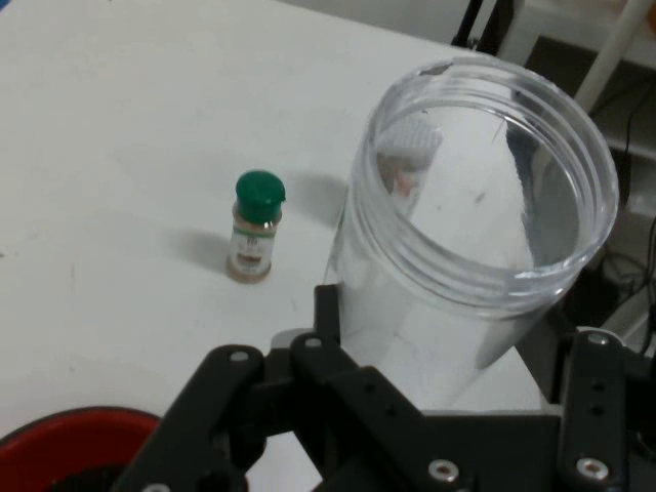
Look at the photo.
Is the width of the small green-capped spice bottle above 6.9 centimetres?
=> No
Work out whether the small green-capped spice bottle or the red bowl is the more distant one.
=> small green-capped spice bottle
